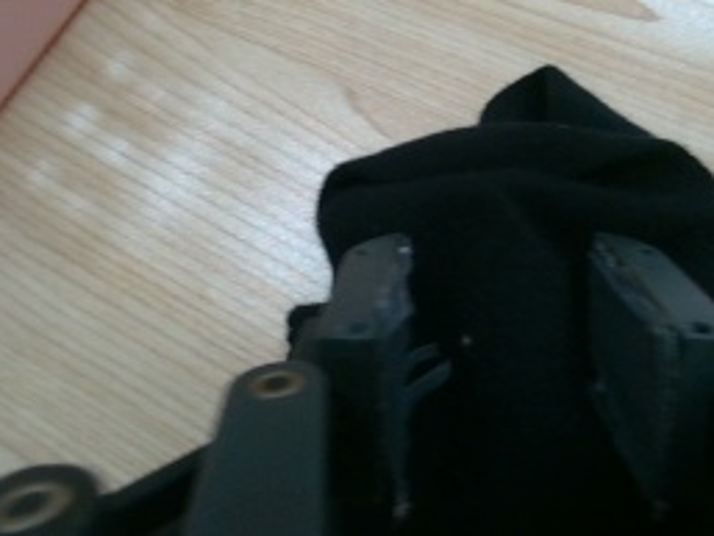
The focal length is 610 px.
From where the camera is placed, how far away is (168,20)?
151 millimetres

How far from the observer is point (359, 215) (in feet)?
0.35

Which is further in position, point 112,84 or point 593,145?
point 112,84

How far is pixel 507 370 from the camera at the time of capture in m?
0.10

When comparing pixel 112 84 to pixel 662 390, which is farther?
pixel 112 84

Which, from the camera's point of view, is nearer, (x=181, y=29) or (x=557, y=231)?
(x=557, y=231)

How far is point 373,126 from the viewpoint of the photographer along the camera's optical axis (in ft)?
0.45

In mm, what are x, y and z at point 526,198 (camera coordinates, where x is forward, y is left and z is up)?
(98, -28, 12)

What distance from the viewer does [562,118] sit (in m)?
0.11

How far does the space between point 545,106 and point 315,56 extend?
57 mm

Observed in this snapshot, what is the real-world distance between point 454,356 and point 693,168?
5.5 cm

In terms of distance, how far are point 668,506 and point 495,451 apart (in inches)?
1.11

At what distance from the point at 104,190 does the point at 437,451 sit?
94 mm

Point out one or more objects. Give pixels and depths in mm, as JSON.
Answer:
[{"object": "black cloth", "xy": [526, 179], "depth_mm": 100}]

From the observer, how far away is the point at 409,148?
0.369 feet

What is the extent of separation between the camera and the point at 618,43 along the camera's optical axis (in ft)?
0.44

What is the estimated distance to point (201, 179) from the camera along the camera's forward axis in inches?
5.46

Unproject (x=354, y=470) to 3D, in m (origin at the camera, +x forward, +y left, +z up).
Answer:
(0.072, 0.000, -0.024)
